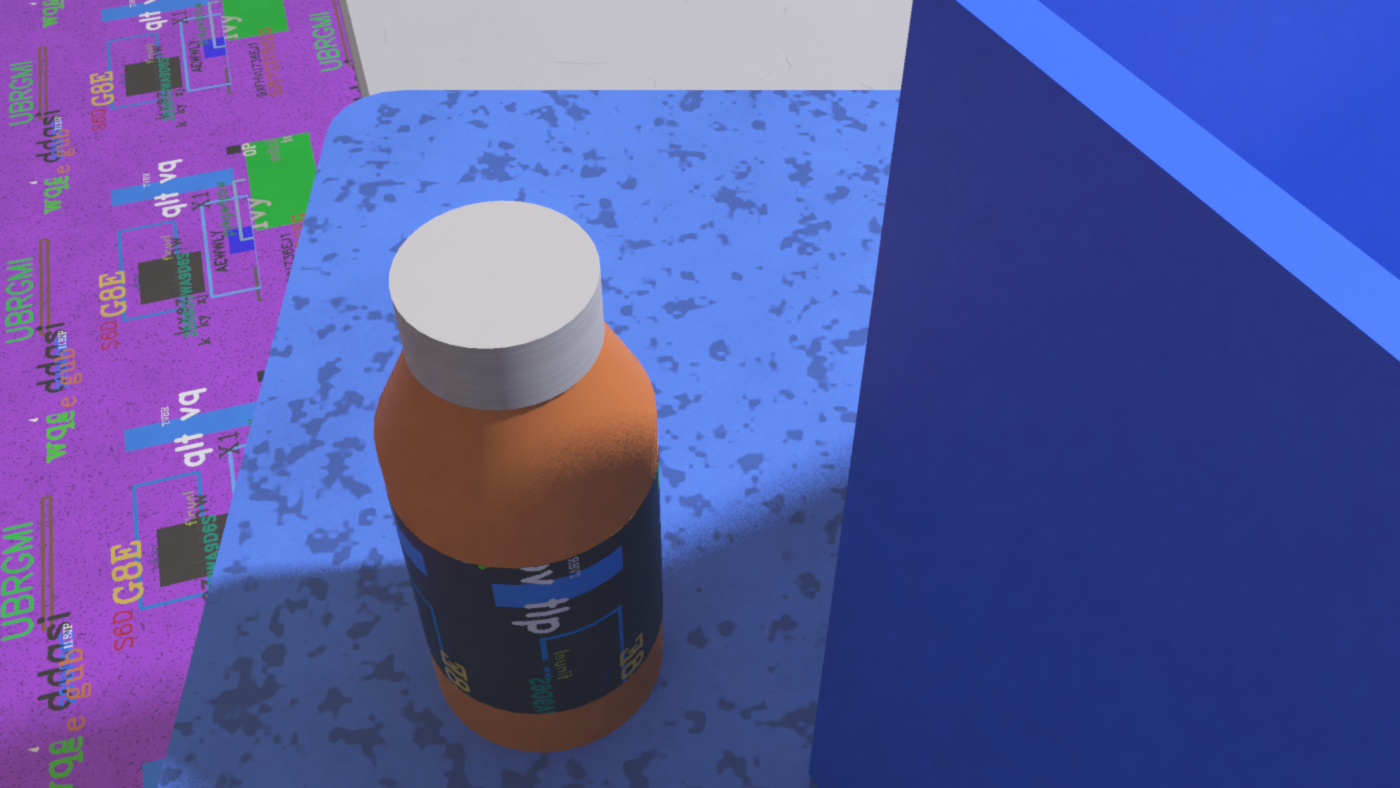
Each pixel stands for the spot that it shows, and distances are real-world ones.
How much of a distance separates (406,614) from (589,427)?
95mm

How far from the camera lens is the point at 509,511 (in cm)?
21.2

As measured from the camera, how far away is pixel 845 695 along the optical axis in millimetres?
232

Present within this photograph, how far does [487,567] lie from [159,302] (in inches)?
52.88

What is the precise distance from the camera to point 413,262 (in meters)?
0.205

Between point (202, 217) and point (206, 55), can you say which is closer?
point (202, 217)

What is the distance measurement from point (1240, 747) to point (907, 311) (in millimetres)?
58

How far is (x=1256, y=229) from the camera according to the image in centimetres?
11.3

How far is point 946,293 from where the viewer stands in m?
0.155

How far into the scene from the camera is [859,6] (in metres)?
0.426

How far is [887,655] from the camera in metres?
0.210

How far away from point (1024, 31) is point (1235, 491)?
0.149 ft

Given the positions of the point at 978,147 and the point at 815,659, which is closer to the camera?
the point at 978,147

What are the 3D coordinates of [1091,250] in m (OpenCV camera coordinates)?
(0.036, -0.013, 0.130)

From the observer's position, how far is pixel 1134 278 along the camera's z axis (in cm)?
12.7

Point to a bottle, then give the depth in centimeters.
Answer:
[523, 477], 21.0 centimeters

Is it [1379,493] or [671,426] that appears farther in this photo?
[671,426]

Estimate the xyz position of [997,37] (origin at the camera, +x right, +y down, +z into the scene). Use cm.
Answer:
(2.7, -3.2, 13.0)
